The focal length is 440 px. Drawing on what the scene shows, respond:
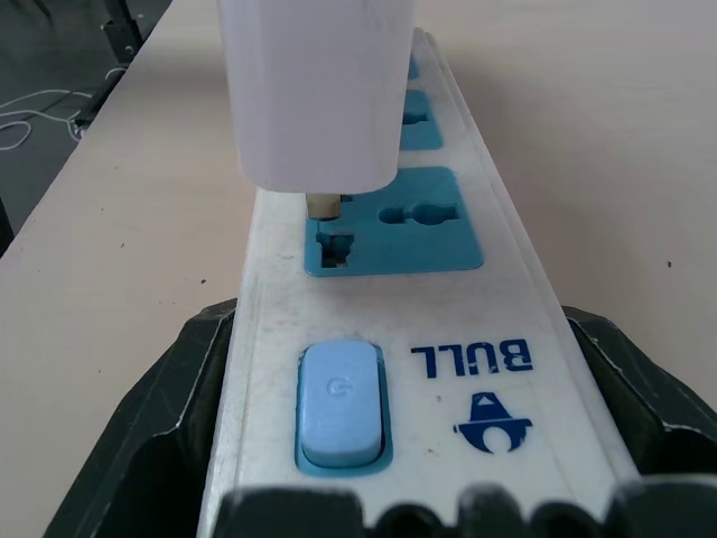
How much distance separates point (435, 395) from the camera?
65mm

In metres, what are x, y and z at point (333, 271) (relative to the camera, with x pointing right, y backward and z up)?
(-0.004, -0.079, -0.001)

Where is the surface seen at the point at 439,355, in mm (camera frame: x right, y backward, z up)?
(13, -68, -13)

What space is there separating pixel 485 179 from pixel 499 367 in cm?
4.7

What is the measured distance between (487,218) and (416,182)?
0.68 inches

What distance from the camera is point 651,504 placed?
4.8 cm

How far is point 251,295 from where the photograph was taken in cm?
7.6

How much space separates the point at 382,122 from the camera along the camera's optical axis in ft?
0.205

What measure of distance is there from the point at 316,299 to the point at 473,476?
0.035 m

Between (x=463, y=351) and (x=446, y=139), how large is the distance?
6.1 centimetres

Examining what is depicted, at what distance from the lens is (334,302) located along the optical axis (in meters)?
0.074

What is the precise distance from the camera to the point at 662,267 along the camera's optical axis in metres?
0.137

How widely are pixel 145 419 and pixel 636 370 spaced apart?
0.073 m

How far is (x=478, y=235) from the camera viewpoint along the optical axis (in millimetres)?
85

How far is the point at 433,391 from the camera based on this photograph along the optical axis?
0.065m

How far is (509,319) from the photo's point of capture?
0.072 metres

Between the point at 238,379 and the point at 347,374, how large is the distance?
0.054ft

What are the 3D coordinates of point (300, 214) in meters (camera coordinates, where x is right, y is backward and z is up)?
(-0.011, -0.089, 0.011)
